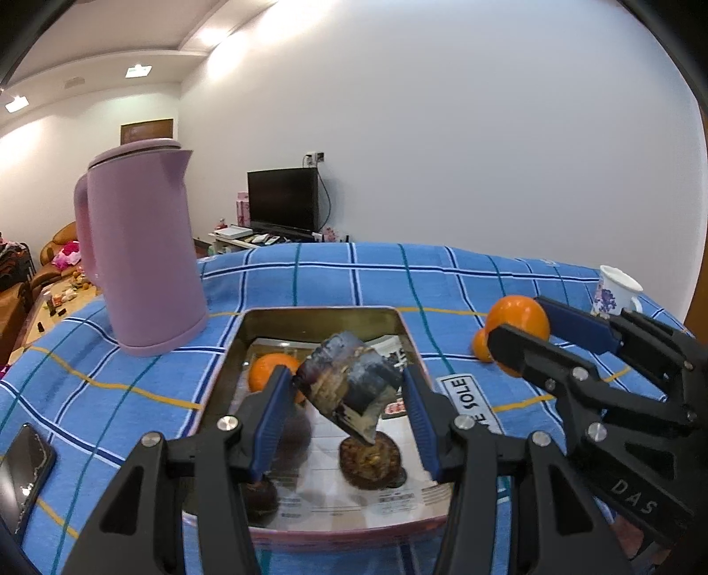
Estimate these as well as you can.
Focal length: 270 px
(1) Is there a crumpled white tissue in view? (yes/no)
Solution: no
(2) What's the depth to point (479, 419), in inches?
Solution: 7 in
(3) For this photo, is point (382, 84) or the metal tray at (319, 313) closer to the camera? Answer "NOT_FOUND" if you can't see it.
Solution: the metal tray at (319, 313)
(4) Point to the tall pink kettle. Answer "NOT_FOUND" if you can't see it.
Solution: (142, 248)
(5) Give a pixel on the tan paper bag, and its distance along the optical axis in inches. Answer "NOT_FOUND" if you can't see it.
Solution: NOT_FOUND
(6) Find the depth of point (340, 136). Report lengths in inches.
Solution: 59 in
